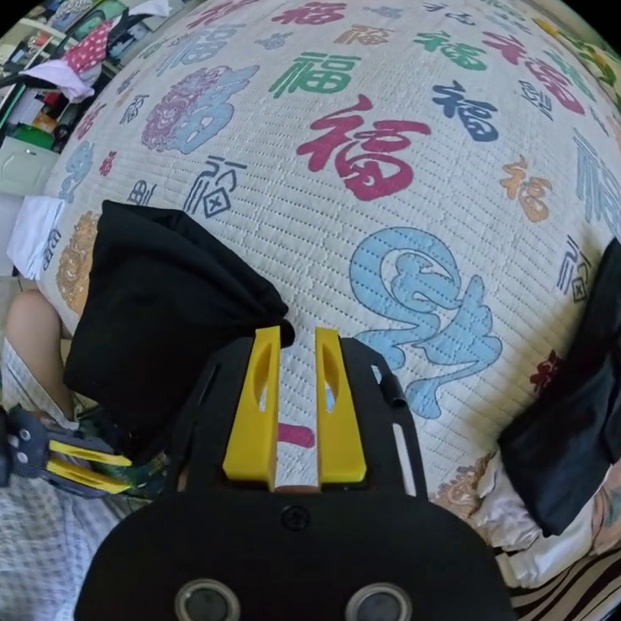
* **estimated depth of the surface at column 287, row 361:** 7.5 inches
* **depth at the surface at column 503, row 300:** 6.3 inches
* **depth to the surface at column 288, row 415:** 7.5 inches
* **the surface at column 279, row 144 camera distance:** 7.6 inches
